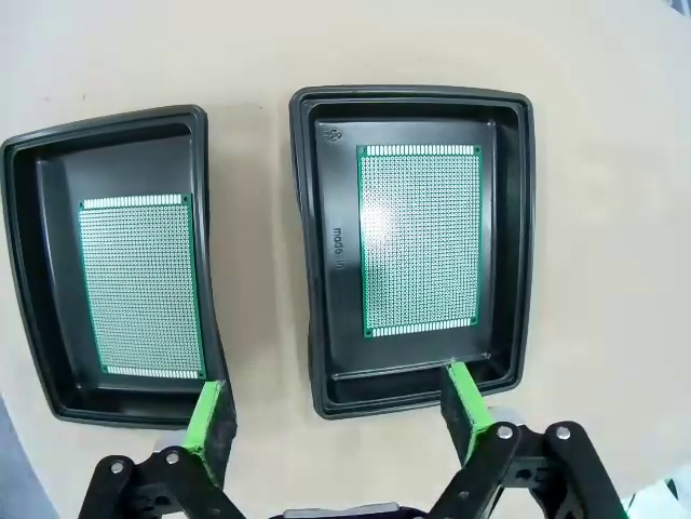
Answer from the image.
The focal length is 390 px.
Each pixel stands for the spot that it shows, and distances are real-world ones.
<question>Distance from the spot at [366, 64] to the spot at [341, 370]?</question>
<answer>0.190 m.</answer>
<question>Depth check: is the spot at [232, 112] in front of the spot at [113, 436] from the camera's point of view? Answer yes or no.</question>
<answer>Yes.</answer>
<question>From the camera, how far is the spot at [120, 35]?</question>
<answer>0.182 m.</answer>
